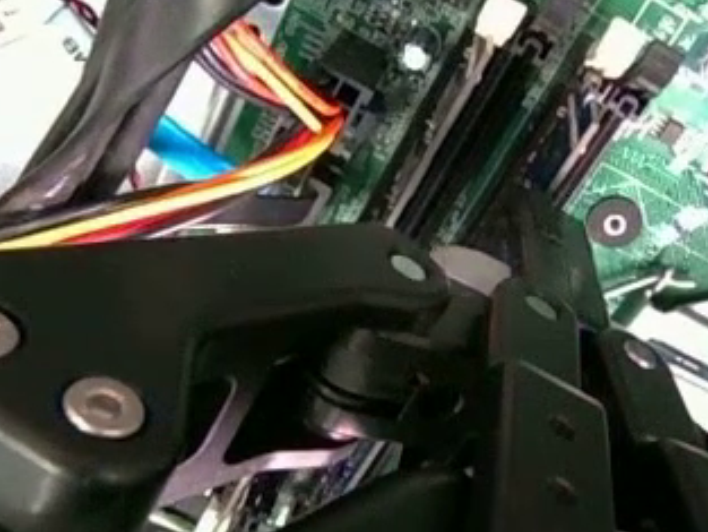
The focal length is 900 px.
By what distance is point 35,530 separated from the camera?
0.074 meters

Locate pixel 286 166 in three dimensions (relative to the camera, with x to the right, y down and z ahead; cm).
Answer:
(-1.1, -1.7, 15.6)

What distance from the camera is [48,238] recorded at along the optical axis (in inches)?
5.93

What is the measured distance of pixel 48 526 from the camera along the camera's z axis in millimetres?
73

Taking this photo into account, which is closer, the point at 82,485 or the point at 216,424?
the point at 82,485

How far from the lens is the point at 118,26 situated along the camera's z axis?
0.123m

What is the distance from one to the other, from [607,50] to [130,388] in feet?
0.361

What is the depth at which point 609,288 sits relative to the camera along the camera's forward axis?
196 mm

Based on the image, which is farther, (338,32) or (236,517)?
(236,517)

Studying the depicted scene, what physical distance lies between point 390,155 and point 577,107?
41 millimetres

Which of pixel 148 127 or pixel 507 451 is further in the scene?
pixel 148 127

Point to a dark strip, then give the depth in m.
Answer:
(584,116), 0.167 m

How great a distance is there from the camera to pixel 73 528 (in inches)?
2.90

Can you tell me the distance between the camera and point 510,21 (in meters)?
0.153

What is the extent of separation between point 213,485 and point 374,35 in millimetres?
104

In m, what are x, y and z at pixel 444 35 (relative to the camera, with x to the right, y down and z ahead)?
(0.018, -0.045, 0.175)

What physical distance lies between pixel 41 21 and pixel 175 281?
7.1 centimetres

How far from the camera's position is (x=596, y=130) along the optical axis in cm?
16.2
